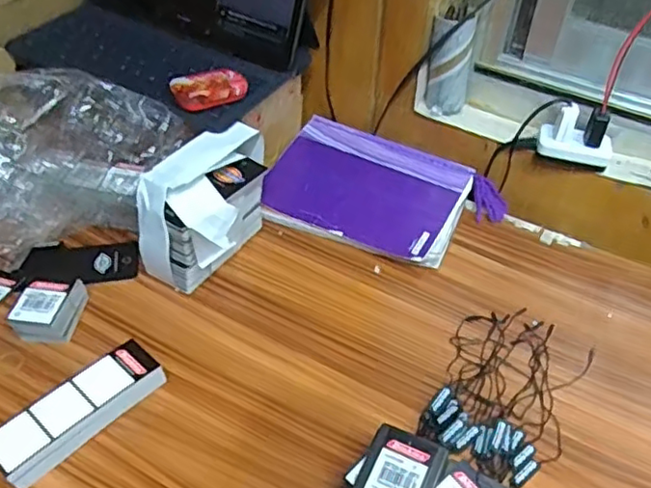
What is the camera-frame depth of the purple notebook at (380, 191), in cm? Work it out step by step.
Edge pixels: (270, 168), (455, 230)
True size across the view ≈ 20.6 cm
Size in pixels = √((455 - 270)² + (230 - 168)²) = 195 px
Focal length ≈ 620 px
Distance from the camera = focal length × true size / size in pixels = 620 × 20.6 / 195 = 65.5 cm
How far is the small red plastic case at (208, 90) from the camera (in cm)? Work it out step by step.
Edge pixels: (173, 97), (247, 82)
True size across the view ≈ 7.1 cm
Size in pixels = √((247 - 173)² + (97 - 82)²) = 76 px
Distance from the camera = focal length × true size / size in pixels = 620 × 7.1 / 76 = 57.9 cm
